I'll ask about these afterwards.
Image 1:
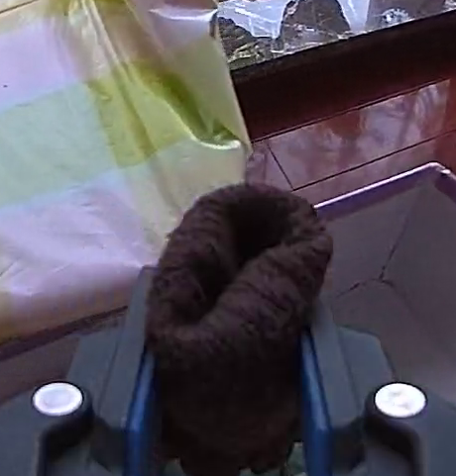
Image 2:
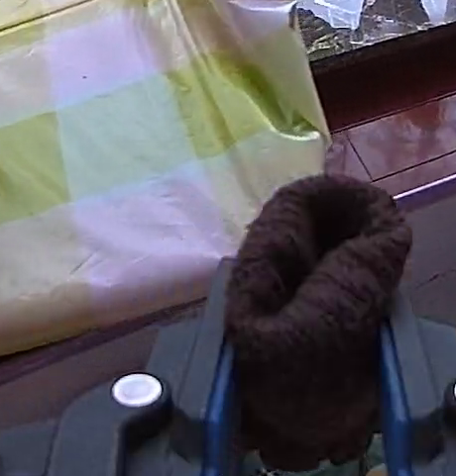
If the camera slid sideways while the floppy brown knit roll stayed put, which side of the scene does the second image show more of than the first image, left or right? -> left
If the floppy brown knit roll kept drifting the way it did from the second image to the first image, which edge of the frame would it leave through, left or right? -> left
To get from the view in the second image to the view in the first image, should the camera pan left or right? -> right
